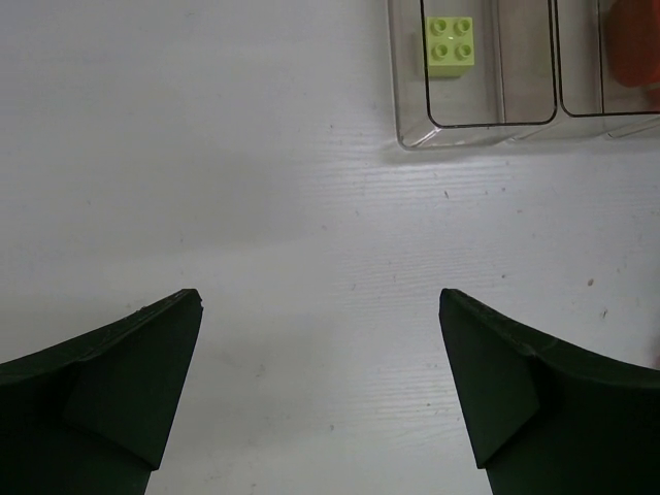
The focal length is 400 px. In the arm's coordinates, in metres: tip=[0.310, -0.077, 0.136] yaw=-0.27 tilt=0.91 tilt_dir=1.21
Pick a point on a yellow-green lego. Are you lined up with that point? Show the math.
Yellow-green lego: pixel (450, 35)
Going straight down, the gripper lands at: (303, 279)
Offset right in the picture ≈ 0.095 m
Offset up in the picture ≈ 0.159 m
Picture right, in the arm's axes = (cos(yaw), sin(yaw)) = (cos(-0.27), sin(-0.27)) = (0.964, -0.267)
Picture up, in the arm's axes = (-sin(yaw), cos(yaw)) = (0.267, 0.964)
Move = offset right * picture right + offset up * picture up = 0.095 * (0.964, -0.267) + 0.159 * (0.267, 0.964) = (0.134, 0.128) m
Goal = tip + move = (0.310, -0.077) + (0.134, 0.128) = (0.444, 0.051) m
Distance to move = sqrt(0.134^2 + 0.128^2) = 0.185 m
Lined up (within 0.02 m)? 0.185 >= 0.02, so no
